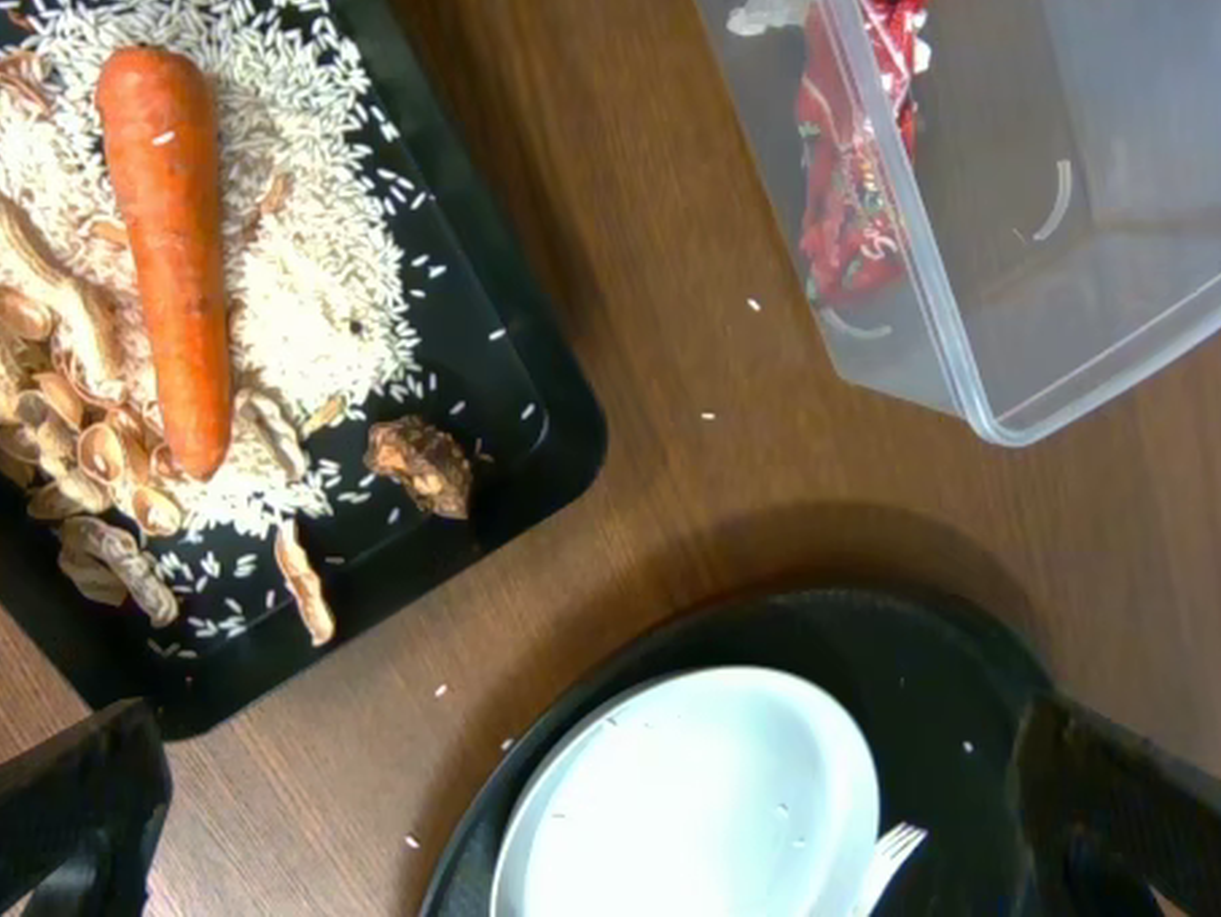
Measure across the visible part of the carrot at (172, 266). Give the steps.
Physical size ≈ 12.8 cm
Endpoints: (150, 48), (193, 474)
Apparent size = √((193 - 150)² + (474 - 48)²) = 428 px
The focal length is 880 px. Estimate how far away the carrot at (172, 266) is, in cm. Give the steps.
Depth = focal length · physical size / apparent size = 880 · 12.8 / 428 = 26.3 cm
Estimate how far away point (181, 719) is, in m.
0.296
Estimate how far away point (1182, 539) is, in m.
0.482
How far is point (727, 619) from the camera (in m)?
0.374
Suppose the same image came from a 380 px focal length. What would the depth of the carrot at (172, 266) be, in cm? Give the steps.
Depth = focal length · physical size / apparent size = 380 · 12.8 / 428 = 11.4 cm
